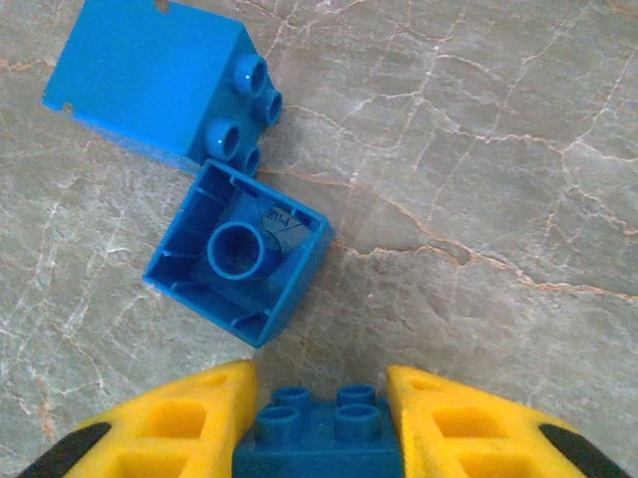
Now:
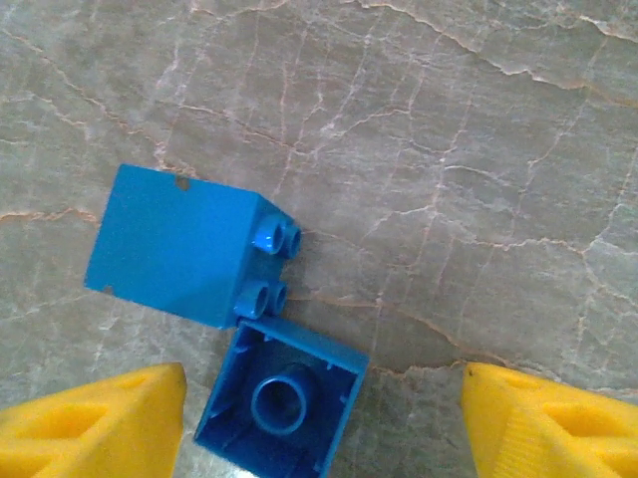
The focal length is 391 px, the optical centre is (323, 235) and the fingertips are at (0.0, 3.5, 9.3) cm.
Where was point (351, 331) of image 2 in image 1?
[320, 207]
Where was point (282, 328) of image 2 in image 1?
[249, 176]
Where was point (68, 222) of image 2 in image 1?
[34, 74]
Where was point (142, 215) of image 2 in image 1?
[113, 34]
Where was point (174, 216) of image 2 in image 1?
[149, 39]
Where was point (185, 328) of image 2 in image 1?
[150, 192]
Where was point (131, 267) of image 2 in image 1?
[95, 88]
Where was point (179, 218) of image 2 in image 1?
[154, 41]
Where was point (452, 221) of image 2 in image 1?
[437, 109]
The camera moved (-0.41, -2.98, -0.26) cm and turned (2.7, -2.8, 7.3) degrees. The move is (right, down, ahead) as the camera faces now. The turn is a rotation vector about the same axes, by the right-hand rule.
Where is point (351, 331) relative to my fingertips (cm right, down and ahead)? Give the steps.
Same point in image 1: (320, 207)
Lens distortion: small
With the camera's turn undone = (320, 207) rotated by (-2.7, 2.8, -7.3) degrees = (337, 225)
Disparity in y = 225 - 331 = -106 px
Pixels from centre = 225 - 235 = -10 px
Depth = (focal length × move down - pixels from centre × move ahead) / disparity = (391 × (-2.98) - (-10) × (-0.26)) / (-106) = (-1165.18 - 2.6) / (-106) = -1167.78 / (-106) = 11.0 cm
Right of the camera = (x - centre x) × depth / focal length = (351 - 323) × 11.0 / 391 = 0.8 cm
Down from the camera = (y - centre y) × depth / focal length = (331 - 235) × 11.0 / 391 = 2.7 cm
Offset = (right, down, depth) - fingertips = (0.8, 2.7, 11.0) - (0.0, 3.5, 9.3) = (0.8, -0.8, 1.7) cm
Would closing now pinch that exact spot? no
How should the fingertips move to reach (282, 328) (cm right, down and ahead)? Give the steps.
Same point in image 1: (249, 176)
Lens distortion: small
With the camera's turn undone = (249, 176) rotated by (-2.7, 2.8, -7.3) degrees = (263, 204)
Disparity in y = 204 - 328 = -124 px
Pixels from centre = 204 - 235 = -31 px
Depth = (focal length × move down - pixels from centre × move ahead) / disparity = (391 × (-2.98) - (-31) × (-0.26)) / (-124) = (-1165.18 - 8.06) / (-124) = -1173.24 / (-124) = 9.5 cm
Right of the camera = (x - centre x) × depth / focal length = (282 - 323) × 9.5 / 391 = -1.0 cm
Down from the camera = (y - centre y) × depth / focal length = (328 - 235) × 9.5 / 391 = 2.3 cm
Offset = (right, down, depth) - fingertips = (-1.0, 2.3, 9.5) - (0.0, 3.5, 9.3) = (-1.0, -1.2, 0.2) cm
Would closing now pinch that exact spot? maybe
